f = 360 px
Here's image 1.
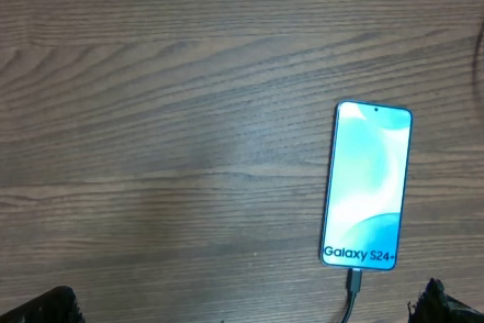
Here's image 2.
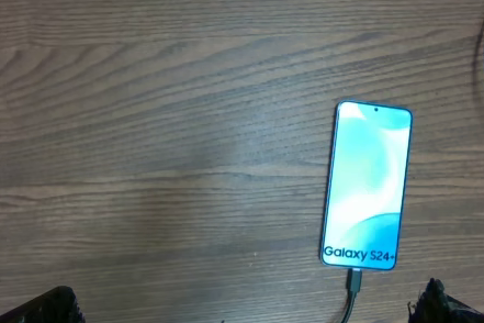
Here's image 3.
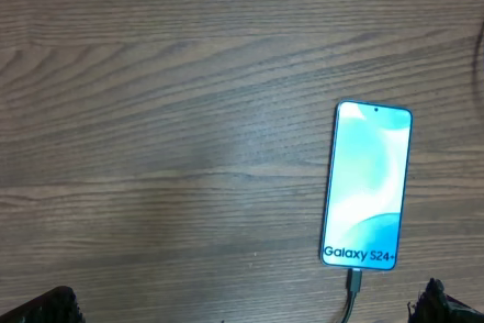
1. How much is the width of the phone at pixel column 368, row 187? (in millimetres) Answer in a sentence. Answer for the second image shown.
The estimated width of the phone at pixel column 368, row 187 is 73mm.
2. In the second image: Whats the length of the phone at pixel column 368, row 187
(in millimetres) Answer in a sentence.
At its longest, the phone at pixel column 368, row 187 measures roughly 156mm.
